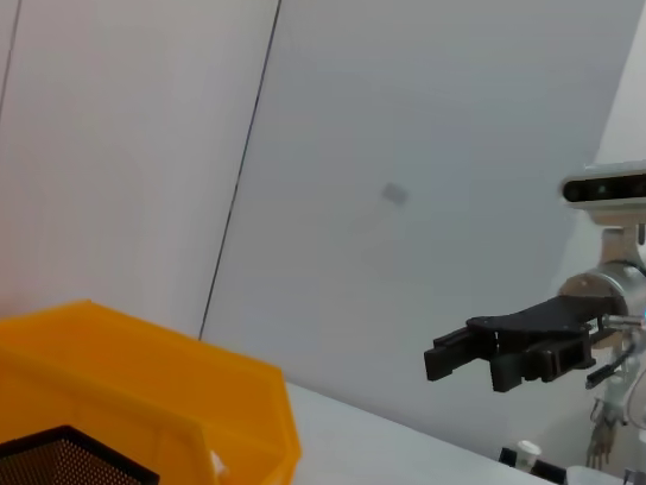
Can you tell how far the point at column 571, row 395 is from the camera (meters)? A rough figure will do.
That's 2.71 meters.

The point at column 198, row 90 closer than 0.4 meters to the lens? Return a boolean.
False

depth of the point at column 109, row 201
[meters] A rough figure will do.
About 0.67 meters.

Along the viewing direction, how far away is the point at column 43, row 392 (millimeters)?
465 millimeters or so.

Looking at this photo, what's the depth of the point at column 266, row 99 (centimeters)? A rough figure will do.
Roughly 89 centimeters.

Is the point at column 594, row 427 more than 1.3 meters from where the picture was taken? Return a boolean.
True

